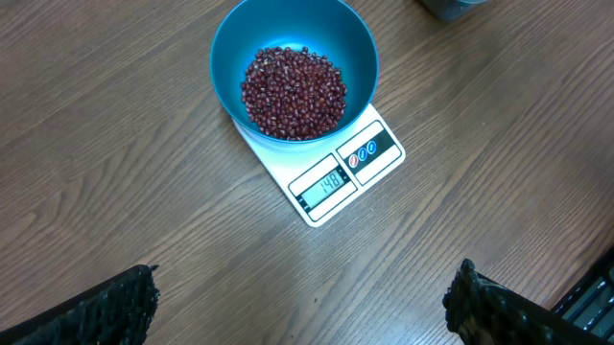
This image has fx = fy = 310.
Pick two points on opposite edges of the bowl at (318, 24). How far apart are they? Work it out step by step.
True span ≈ 16.7 cm
Edge pixels: (210, 71), (378, 71)
Span in the image = 378 - 210 = 168 px
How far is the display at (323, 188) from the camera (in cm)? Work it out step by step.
True span ≈ 5.2 cm
Edge pixels: (305, 202), (340, 176)
Span in the image = √((340 - 305)² + (202 - 176)²) = 44 px
Distance = focal length · true span / span in the image = 310 · 5.2 / 44 = 36.6 cm
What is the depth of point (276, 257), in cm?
37.3
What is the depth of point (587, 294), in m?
0.384
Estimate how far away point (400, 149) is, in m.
0.389
